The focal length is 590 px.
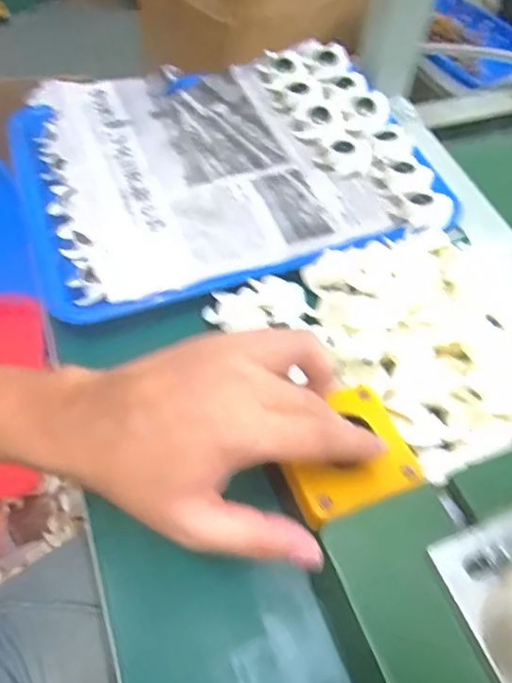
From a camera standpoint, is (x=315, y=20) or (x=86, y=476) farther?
(x=315, y=20)

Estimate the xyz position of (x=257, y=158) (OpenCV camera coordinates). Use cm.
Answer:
(0.2, -15.9, 51.0)

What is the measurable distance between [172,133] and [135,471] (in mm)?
354

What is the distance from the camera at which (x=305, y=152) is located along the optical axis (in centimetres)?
51.4

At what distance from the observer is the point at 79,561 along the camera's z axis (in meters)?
0.510

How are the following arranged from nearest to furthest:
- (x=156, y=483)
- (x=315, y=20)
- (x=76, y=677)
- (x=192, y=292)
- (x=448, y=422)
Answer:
(x=156, y=483) → (x=448, y=422) → (x=192, y=292) → (x=76, y=677) → (x=315, y=20)

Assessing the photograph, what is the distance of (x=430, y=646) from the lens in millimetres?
288

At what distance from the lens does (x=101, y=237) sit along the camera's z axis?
1.462 ft

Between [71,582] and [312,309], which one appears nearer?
[312,309]

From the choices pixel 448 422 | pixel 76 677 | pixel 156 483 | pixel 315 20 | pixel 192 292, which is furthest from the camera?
pixel 315 20

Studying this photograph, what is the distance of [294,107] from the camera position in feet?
1.747

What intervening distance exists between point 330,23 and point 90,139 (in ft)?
4.047

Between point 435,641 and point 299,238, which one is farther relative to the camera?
point 299,238

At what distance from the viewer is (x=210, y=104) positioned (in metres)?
0.546

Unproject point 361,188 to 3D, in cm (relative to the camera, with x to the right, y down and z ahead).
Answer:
(8.7, -12.7, 49.0)

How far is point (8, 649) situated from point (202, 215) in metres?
0.372

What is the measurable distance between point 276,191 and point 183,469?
29.2 cm

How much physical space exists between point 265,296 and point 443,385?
140 mm

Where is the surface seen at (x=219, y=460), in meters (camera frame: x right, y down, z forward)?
(-0.017, 0.054, 0.263)

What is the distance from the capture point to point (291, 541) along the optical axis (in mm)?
267

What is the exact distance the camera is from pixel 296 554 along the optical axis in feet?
0.871

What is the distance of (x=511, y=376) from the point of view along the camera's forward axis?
1.303ft

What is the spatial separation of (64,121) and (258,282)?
255 mm
